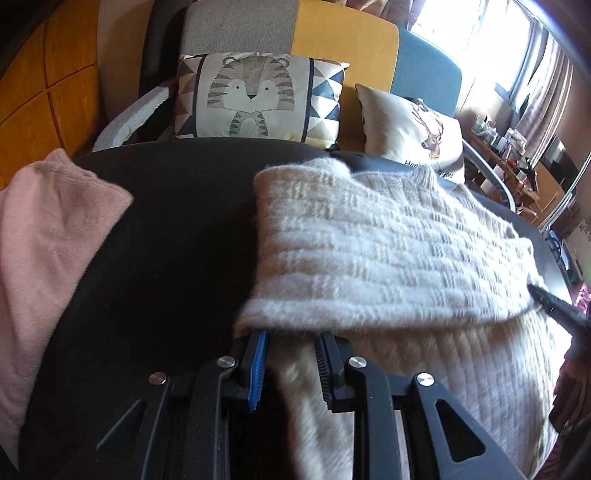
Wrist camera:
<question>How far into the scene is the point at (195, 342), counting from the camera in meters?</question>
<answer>0.133 metres</answer>
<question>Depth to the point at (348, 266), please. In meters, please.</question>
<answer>0.130 metres</answer>
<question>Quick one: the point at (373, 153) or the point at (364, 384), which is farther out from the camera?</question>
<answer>the point at (373, 153)</answer>
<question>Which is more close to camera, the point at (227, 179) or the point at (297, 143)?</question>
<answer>the point at (227, 179)</answer>
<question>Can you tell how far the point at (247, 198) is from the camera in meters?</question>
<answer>0.213 metres</answer>
